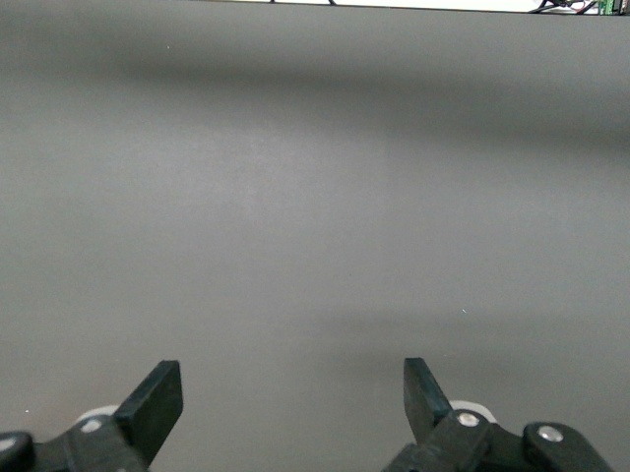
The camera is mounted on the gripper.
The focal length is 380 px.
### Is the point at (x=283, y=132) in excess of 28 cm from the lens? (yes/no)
yes

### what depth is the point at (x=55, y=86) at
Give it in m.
0.595 m

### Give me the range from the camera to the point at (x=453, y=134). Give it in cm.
59.8 cm

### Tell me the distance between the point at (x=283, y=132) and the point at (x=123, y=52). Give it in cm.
28.1 cm

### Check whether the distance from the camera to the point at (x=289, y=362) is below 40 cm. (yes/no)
no

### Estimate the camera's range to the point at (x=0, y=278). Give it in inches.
23.9 in

